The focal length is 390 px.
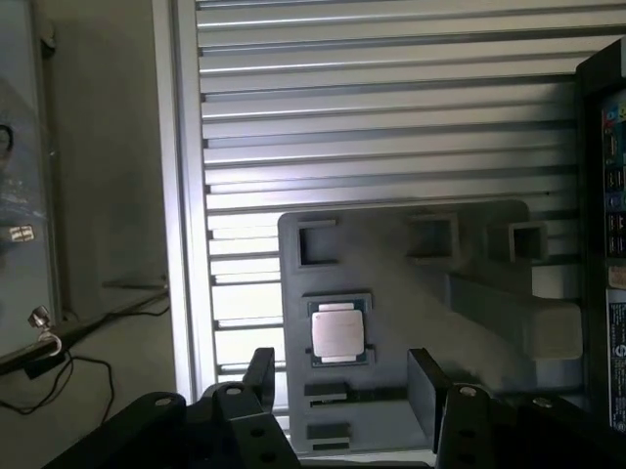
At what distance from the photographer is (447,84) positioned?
327mm

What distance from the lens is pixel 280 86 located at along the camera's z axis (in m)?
0.328

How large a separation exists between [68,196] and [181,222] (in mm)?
1024

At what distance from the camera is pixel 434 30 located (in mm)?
326

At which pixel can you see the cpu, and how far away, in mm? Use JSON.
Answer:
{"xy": [337, 329], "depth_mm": 310}

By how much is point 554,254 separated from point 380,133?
18.5 centimetres

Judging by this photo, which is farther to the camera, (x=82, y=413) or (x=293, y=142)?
(x=82, y=413)

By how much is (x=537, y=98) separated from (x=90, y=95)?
47.95 inches

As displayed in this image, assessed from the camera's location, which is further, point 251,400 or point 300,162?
point 300,162

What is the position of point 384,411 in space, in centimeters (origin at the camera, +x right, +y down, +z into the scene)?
(6.1, 14.6, 32.3)

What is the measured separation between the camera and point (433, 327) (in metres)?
0.326

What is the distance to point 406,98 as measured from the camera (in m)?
0.328

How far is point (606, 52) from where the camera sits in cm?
28.6

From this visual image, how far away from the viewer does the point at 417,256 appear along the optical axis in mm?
323

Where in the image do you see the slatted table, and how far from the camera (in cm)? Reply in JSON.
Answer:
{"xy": [392, 116], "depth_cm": 32.8}

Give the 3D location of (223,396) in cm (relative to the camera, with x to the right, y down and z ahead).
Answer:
(-2.3, 4.1, 10.1)

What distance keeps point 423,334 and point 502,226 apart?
0.110 metres

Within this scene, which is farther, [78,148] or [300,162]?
[78,148]

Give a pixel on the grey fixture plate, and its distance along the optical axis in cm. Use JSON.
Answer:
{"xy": [392, 254], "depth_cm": 32.4}

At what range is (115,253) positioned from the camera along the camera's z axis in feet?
3.750
